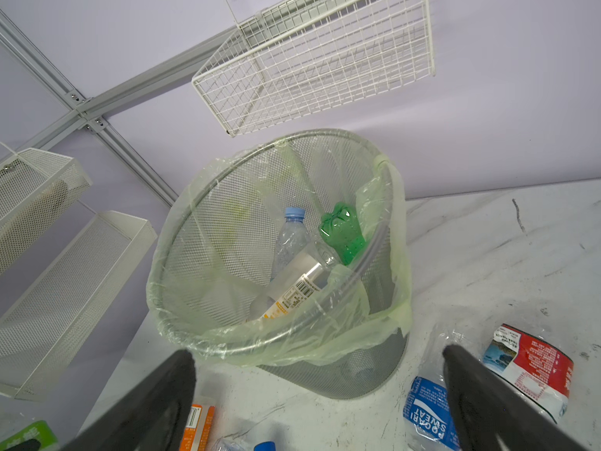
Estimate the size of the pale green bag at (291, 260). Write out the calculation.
Actual span ≈ 24.8 cm
Edge pixels: (259, 367), (332, 129)
Apparent span = √((332 − 259)² + (367 − 129)²) = 249 px
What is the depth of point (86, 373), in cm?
59.1
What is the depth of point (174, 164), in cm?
71.1
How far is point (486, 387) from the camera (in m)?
0.071
